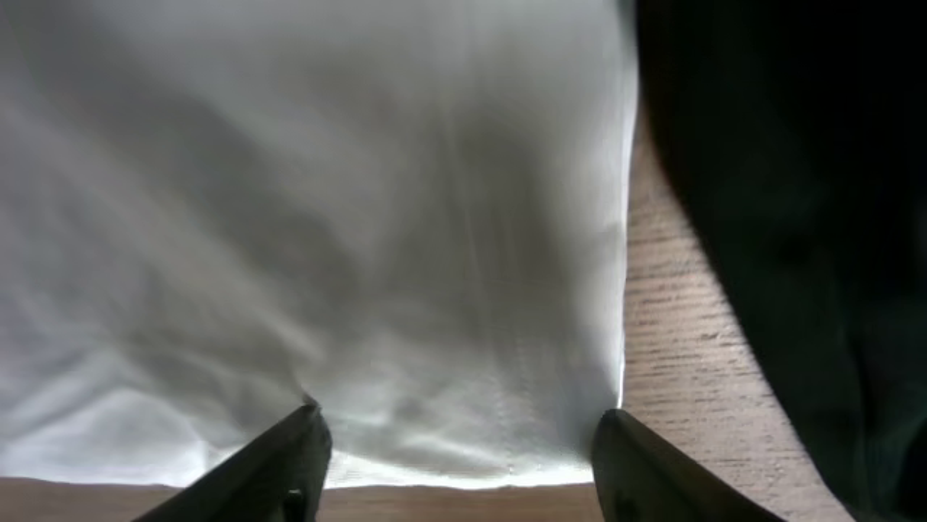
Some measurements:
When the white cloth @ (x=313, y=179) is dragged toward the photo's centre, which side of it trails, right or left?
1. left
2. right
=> 1.
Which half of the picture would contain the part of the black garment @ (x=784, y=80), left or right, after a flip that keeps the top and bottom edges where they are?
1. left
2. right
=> 1.
